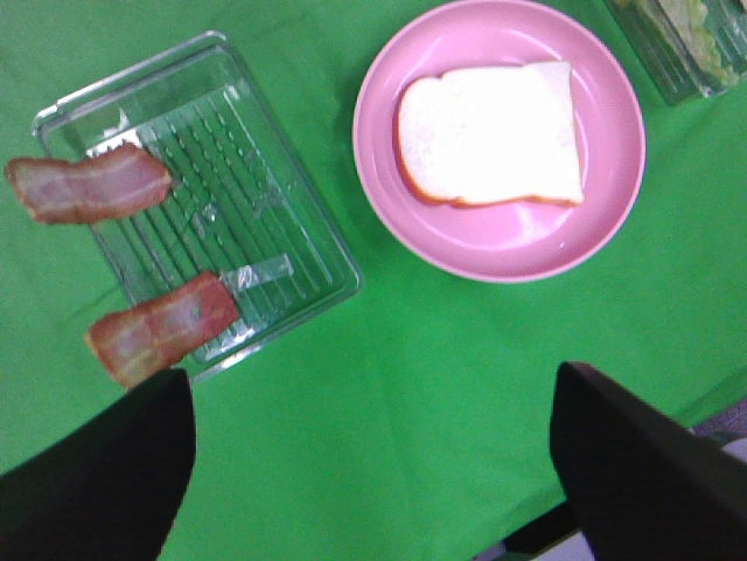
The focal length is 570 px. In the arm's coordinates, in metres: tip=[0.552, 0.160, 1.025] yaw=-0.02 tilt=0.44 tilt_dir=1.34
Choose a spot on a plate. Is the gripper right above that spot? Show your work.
Plate: pixel (509, 242)
Where the gripper would land: (321, 324)
Error right in the picture ≈ 0.138 m
Error up in the picture ≈ 0.062 m
Picture right, in the arm's axes = (cos(yaw), sin(yaw)) = (cos(-0.02), sin(-0.02)) = (1.000, -0.020)
Picture up, in the arm's axes = (-sin(yaw), cos(yaw)) = (0.020, 1.000)
Move = error right × picture right + error up × picture up = 0.138 × (1.000, -0.020) + 0.062 × (0.020, 1.000) = (0.139, 0.059) m
Goal = tip + move = (0.552, 0.160) + (0.139, 0.059) = (0.691, 0.219) m
Distance to move = √(0.139² + 0.059²) = 0.151 m
Lined up (within 0.02 m)? 0.151 ≥ 0.02, so no
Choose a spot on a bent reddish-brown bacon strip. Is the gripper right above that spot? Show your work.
Bent reddish-brown bacon strip: pixel (138, 341)
Where the gripper would land: (321, 324)
Error right in the picture ≈ -0.106 m
Error up in the picture ≈ -0.006 m
Picture right, in the arm's axes = (cos(yaw), sin(yaw)) = (cos(-0.02), sin(-0.02)) = (1.000, -0.020)
Picture up, in the arm's axes = (-sin(yaw), cos(yaw)) = (0.020, 1.000)
Move = error right × picture right + error up × picture up = -0.106 × (1.000, -0.020) + (-0.006) × (0.020, 1.000) = (-0.106, -0.004) m
Goal = tip + move = (0.552, 0.160) + (-0.106, -0.004) = (0.446, 0.156) m
Distance to move = √((-0.106)² + (-0.004)²) = 0.106 m
Lined up (within 0.02 m)? 0.106 ≥ 0.02, so no
